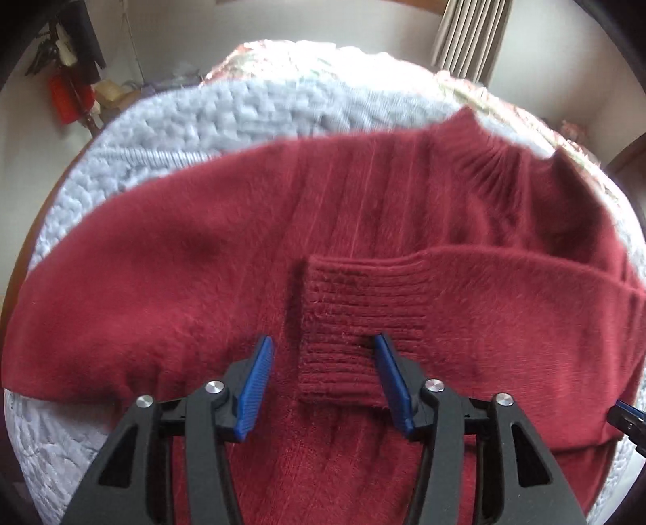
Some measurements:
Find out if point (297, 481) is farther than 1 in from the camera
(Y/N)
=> Y
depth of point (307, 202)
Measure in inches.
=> I'd say 5.4 in.
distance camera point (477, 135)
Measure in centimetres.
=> About 13.6 cm.
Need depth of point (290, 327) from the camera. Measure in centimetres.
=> Approximately 11.7 cm.
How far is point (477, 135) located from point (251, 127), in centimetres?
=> 17.9 cm or so.
